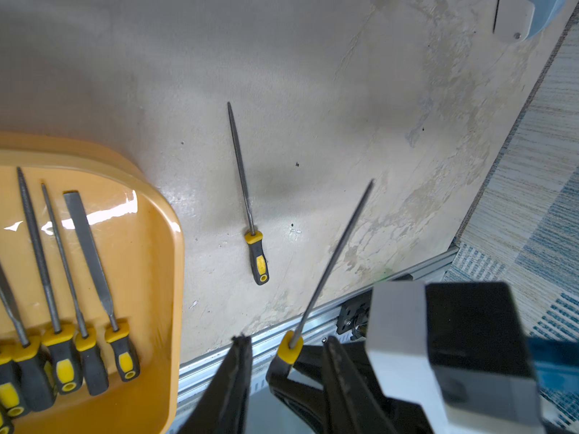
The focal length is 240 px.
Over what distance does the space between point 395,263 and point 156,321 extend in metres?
0.409

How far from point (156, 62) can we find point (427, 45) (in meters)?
0.269

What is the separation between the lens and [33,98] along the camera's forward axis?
4.97 inches

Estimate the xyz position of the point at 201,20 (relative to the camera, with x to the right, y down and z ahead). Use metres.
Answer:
(-0.054, -0.114, 0.148)

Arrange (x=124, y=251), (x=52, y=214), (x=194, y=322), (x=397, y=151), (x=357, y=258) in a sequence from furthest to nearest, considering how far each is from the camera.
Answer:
1. (x=357, y=258)
2. (x=397, y=151)
3. (x=194, y=322)
4. (x=124, y=251)
5. (x=52, y=214)

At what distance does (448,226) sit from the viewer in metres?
0.545

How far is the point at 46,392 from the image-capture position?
184mm

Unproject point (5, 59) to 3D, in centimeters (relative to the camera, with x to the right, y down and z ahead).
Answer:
(-13.8, -7.2, 11.6)

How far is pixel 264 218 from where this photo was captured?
24.3cm

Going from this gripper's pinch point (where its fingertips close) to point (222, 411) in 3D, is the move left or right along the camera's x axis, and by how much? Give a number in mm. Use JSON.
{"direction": "left", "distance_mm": 17}

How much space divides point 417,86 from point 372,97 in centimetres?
7.4

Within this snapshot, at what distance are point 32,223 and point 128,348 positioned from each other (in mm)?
121

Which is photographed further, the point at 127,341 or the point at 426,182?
the point at 426,182

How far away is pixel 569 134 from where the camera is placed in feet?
1.510

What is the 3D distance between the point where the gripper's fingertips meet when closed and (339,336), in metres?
0.403

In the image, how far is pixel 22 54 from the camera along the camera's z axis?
118mm

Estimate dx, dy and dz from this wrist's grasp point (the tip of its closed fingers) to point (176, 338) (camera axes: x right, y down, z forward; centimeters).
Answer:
(-7.5, 2.7, 6.7)

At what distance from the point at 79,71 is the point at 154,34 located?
0.147 feet

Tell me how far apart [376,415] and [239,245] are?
7.68 inches

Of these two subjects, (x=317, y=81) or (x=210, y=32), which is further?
(x=317, y=81)

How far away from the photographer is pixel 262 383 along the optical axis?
0.387 meters

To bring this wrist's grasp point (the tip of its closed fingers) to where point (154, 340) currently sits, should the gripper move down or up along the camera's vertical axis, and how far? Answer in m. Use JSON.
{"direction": "down", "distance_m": 0.056}

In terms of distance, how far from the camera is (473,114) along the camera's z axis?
14.76 inches

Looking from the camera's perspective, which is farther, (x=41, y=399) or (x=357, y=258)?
(x=357, y=258)

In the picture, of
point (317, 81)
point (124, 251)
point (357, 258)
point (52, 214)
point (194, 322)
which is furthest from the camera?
point (357, 258)

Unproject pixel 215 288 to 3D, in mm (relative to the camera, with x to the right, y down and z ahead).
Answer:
(-77, 68, 253)

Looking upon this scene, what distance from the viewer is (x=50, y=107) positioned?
0.131m
